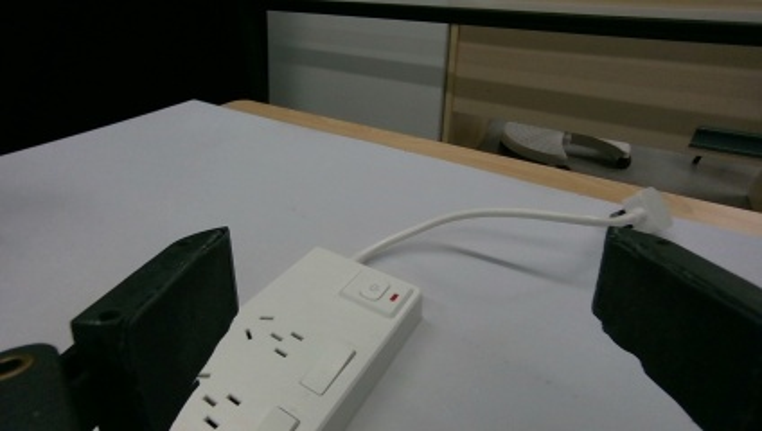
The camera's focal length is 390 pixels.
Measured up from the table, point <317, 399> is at two centimetres.
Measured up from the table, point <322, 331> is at two centimetres.
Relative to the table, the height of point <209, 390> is two centimetres.
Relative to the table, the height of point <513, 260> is zero centimetres.
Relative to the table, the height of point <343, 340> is two centimetres.
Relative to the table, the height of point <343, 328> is two centimetres.
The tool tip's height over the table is twelve centimetres.
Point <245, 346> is two centimetres above the table.
